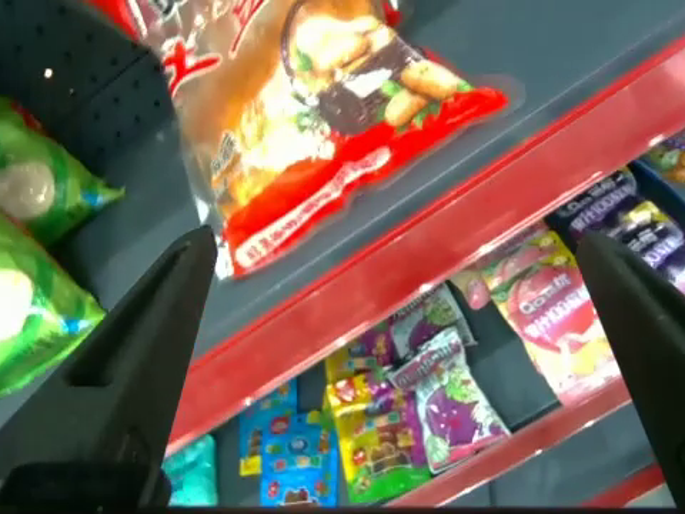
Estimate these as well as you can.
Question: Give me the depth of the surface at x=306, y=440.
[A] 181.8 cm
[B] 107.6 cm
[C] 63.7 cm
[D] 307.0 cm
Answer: [C] 63.7 cm

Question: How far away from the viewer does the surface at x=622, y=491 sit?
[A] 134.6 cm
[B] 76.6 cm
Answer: [B] 76.6 cm

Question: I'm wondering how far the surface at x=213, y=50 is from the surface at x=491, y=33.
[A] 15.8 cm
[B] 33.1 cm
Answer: [A] 15.8 cm

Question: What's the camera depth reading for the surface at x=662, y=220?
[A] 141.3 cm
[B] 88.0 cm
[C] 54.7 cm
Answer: [C] 54.7 cm

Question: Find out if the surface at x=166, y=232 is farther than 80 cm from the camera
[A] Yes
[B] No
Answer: [B] No

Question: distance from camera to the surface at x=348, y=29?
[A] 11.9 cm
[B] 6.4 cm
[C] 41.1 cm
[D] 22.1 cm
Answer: [D] 22.1 cm

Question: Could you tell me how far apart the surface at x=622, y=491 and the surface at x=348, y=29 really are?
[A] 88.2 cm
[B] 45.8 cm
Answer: [A] 88.2 cm

